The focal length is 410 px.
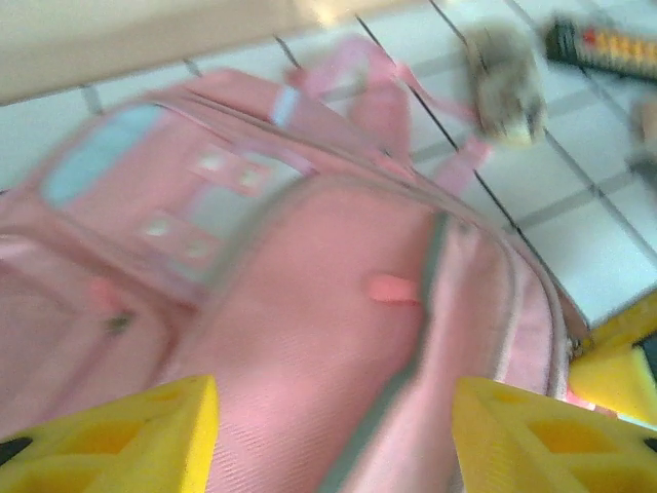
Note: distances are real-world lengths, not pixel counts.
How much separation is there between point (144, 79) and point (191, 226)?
0.736 feet

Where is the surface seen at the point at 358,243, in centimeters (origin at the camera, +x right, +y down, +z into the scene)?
(1.8, -0.3, 22.3)

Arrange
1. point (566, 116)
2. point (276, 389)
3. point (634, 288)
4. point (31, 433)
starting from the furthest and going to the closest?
point (566, 116)
point (634, 288)
point (276, 389)
point (31, 433)

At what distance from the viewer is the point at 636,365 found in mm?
160

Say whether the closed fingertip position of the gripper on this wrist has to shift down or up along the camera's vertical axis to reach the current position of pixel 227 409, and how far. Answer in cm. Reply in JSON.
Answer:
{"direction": "down", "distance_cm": 4.1}

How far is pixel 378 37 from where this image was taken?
44.8 cm

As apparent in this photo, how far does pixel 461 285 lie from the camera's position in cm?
17.8

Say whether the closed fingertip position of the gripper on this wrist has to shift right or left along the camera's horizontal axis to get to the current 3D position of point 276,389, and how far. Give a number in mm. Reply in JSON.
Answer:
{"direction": "left", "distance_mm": 25}

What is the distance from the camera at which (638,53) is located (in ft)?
1.469

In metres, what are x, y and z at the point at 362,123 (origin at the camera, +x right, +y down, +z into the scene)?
(0.034, -0.118, 0.382)

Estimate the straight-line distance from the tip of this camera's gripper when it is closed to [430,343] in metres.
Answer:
0.087

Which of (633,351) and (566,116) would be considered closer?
(633,351)

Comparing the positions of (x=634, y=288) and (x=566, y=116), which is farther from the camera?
(x=566, y=116)

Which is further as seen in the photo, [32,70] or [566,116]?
[566,116]

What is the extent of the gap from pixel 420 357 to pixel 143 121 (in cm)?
26.6

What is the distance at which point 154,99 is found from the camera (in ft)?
1.047

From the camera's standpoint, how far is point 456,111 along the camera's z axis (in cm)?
41.2

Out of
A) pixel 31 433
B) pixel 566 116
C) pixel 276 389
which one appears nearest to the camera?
pixel 31 433

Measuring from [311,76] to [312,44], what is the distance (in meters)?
0.050

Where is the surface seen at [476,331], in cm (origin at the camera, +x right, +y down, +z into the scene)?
(6.2, 3.4, 16.7)

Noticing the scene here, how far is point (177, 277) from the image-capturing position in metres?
0.242

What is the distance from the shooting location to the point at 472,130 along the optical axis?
40.2 centimetres

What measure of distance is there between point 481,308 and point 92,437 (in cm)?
14.6

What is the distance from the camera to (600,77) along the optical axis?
45.6 cm

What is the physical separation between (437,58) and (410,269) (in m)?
0.342

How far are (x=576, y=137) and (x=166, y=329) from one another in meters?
0.423

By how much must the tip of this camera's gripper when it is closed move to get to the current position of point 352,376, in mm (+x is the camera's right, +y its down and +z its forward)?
(11, 27, 100)
